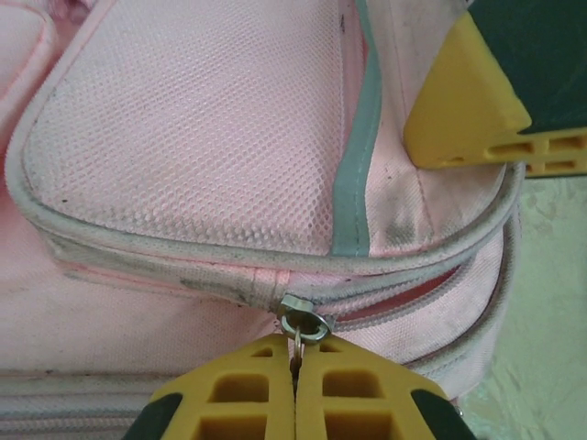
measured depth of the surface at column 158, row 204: 8.8 cm
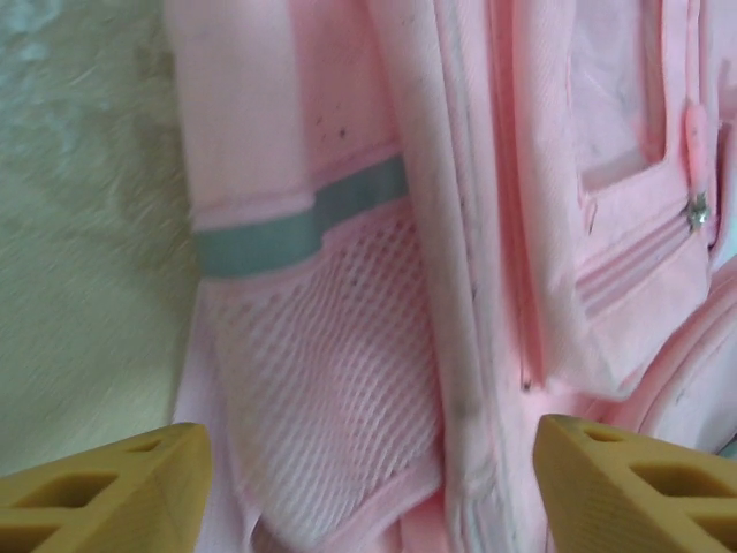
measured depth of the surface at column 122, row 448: 7.9 cm
